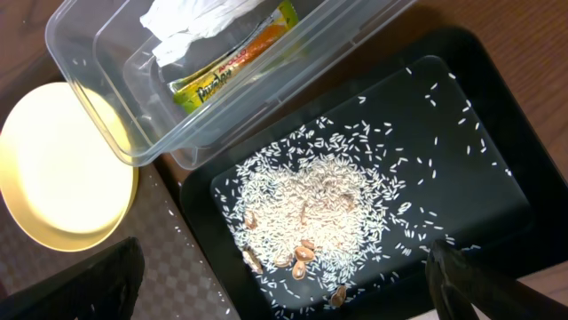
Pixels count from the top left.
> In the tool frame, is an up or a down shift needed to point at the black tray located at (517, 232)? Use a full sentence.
In the gripper's own frame, pointing straight at the black tray located at (517, 232) requires the gripper to move down.
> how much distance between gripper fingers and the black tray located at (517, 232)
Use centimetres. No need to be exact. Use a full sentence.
Distance from the claw tips to the black tray located at (517, 232) is estimated at 24 centimeters.
